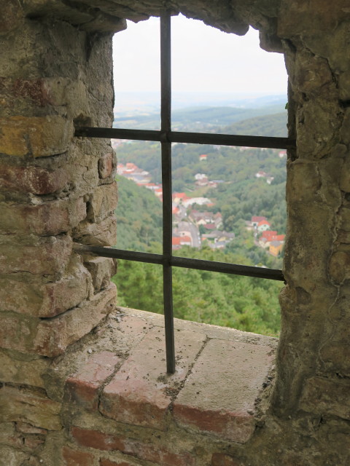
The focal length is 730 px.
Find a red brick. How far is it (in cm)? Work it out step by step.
Position in the image: (149, 380)
Opposite edges: (117, 420), (189, 331)
Apparent size = sqrt((189 - 117)^2 + (420 - 331)^2) = 114 px
True size ≈ 23.2 cm
Depth = focal length * true size / apparent size = 730 * 23.2 / 114 = 148.6 cm
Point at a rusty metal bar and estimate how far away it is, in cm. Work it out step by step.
Position in the image: (166, 185)
Opposite edges: (166, 10), (169, 371)
Apparent size = sqrt((169 - 166)^2 + (371 - 10)^2) = 361 px
True size ≈ 68.7 cm
Depth = focal length * true size / apparent size = 730 * 68.7 / 361 = 138.9 cm
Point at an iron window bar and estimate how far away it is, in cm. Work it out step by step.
Position in the image: (168, 199)
Opposite edges: (168, 10), (173, 371)
Apparent size = sqrt((173 - 168)^2 + (371 - 10)^2) = 361 px
True size ≈ 68.9 cm
Depth = focal length * true size / apparent size = 730 * 68.9 / 361 = 139.3 cm
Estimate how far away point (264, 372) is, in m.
1.50
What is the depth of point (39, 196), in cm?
143.6
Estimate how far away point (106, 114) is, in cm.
157.9
